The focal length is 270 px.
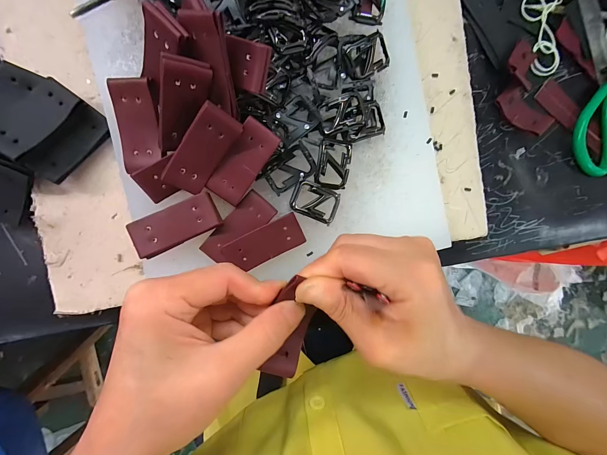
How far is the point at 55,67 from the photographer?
215 mm

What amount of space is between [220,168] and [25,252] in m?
0.196

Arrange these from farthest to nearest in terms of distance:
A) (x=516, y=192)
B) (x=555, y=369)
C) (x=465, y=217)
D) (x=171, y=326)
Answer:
1. (x=516, y=192)
2. (x=465, y=217)
3. (x=555, y=369)
4. (x=171, y=326)

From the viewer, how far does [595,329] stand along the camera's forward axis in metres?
1.309

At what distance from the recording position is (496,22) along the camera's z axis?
29.4cm

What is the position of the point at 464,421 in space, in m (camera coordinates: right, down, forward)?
(0.114, 0.137, 0.193)

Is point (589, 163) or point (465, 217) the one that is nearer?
point (465, 217)

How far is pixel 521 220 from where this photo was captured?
303mm

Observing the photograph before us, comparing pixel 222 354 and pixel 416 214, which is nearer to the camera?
pixel 222 354

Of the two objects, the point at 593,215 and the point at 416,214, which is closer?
the point at 416,214

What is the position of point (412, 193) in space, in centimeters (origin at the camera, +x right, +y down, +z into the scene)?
(9.6, -3.0, 24.0)

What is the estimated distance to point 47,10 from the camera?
21.3 cm

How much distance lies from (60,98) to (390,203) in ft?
0.857

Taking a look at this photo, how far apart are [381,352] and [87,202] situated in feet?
0.801

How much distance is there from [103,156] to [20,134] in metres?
0.047

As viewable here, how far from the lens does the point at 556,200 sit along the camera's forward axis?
1.042ft

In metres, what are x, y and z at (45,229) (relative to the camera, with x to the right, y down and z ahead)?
(-0.203, 0.002, 0.216)

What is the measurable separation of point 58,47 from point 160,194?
0.145 m

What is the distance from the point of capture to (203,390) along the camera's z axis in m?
0.119

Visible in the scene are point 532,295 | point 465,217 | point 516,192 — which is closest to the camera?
point 465,217

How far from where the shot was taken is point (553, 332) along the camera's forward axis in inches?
49.94

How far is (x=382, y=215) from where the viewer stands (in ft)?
0.774

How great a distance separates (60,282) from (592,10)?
1.976ft
